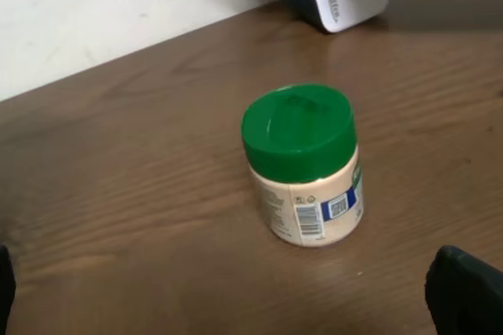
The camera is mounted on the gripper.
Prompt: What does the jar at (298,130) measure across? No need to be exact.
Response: 6 cm.

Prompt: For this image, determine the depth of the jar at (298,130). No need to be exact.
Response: 25 cm.

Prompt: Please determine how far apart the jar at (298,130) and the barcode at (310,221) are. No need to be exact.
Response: 6 cm.

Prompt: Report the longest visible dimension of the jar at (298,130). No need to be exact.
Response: 10 cm.

